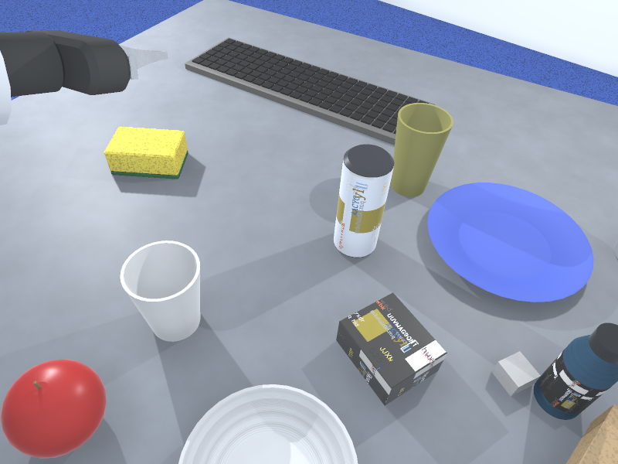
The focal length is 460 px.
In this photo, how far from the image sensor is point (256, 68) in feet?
2.748

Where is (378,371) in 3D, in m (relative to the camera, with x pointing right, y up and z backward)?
(0.063, -0.127, -0.422)

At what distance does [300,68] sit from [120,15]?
6.884ft

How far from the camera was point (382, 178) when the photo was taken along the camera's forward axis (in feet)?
1.543

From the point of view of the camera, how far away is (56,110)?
2.447ft

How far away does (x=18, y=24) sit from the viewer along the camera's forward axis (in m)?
2.358

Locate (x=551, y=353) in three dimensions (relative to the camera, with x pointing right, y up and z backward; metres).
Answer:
(0.254, -0.126, -0.485)

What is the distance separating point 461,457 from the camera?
410mm

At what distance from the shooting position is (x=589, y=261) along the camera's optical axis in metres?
0.551

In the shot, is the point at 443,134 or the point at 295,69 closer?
the point at 443,134

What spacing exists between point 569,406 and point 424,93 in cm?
58.1

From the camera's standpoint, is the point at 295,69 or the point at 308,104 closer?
the point at 308,104

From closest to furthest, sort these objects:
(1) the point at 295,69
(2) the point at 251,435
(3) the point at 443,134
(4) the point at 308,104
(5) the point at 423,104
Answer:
(2) the point at 251,435, (3) the point at 443,134, (5) the point at 423,104, (4) the point at 308,104, (1) the point at 295,69

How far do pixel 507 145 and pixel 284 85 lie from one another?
37.9 cm

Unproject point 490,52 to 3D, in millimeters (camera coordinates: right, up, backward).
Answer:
(924, 912, -2368)

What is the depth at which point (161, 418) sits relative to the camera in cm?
42.1

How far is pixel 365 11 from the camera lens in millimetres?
2663

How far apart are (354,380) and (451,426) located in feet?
0.317

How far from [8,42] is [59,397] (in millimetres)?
266

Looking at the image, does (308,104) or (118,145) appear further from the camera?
(308,104)

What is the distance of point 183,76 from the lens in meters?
0.838

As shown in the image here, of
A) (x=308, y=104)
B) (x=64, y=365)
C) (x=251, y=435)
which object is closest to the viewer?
(x=64, y=365)

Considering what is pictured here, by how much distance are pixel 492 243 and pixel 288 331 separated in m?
0.283
